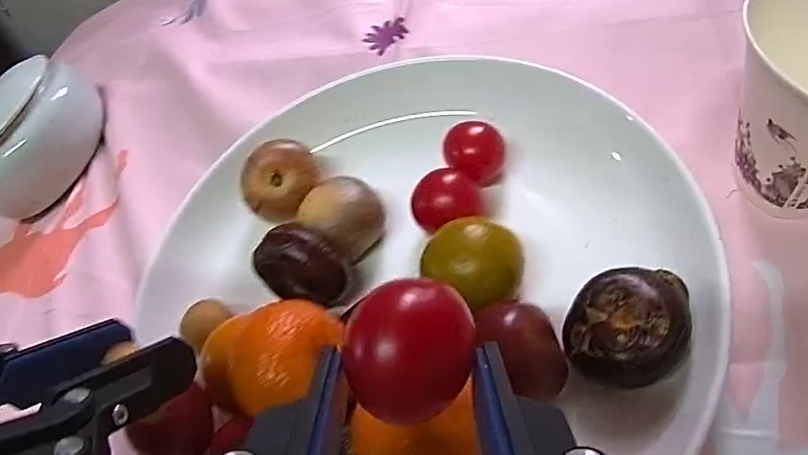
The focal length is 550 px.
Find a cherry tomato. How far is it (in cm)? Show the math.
Location: (471, 145)
Opposite edges: (448, 131), (503, 166)
Size in the image = √((503 − 448)² + (166 − 131)²) = 65 px
Physical size ≈ 2.9 cm
Distance = focal length × physical size ÷ size in the image = 550 × 2.9 ÷ 65 = 24.5 cm
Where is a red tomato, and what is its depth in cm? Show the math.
Location: (407, 354)
Opposite edges: (408, 280), (408, 424)
Size in the image = 424 − 280 = 144 px
Physical size ≈ 3.1 cm
Distance = focal length × physical size ÷ size in the image = 550 × 3.1 ÷ 144 = 11.8 cm
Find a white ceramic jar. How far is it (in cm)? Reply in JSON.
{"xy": [30, 133], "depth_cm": 32.9}
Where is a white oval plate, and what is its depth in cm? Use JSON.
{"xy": [594, 193], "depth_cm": 22.9}
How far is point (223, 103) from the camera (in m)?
0.342
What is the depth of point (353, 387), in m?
0.113
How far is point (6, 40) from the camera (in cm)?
112.3
